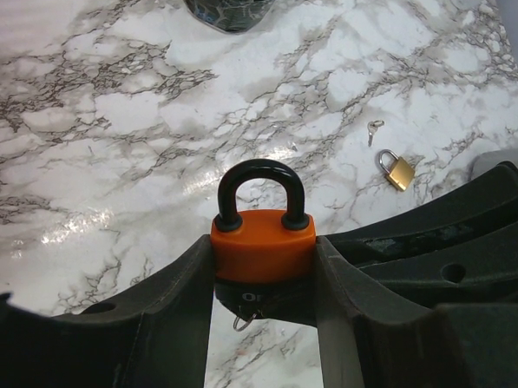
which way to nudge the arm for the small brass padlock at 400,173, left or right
Right.
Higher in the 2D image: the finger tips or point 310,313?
The finger tips.
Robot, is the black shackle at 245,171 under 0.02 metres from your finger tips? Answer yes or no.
No.
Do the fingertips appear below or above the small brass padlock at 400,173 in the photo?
Below.
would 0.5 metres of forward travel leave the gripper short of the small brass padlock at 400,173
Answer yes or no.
No.
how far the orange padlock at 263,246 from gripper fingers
1.9 centimetres.
